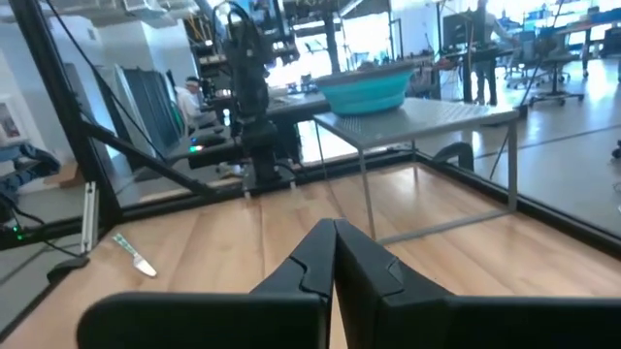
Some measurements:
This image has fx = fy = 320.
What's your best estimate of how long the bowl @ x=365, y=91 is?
14.5 centimeters
